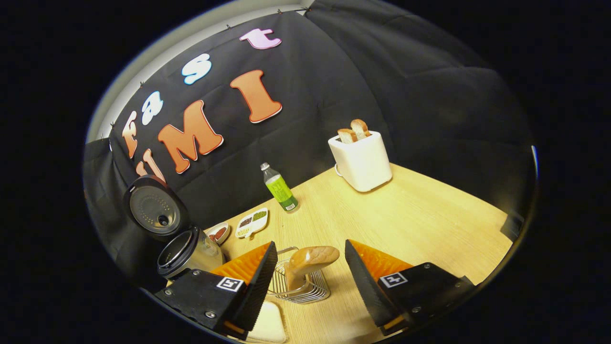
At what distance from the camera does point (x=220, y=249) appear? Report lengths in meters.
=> approx. 0.388 m
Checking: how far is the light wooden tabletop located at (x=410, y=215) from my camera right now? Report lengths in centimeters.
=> approx. 25.3 cm
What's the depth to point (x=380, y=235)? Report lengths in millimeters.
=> approx. 254 mm
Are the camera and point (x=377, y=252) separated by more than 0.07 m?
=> yes
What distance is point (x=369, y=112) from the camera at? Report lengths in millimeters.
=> approx. 676 mm
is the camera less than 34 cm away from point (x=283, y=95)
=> no
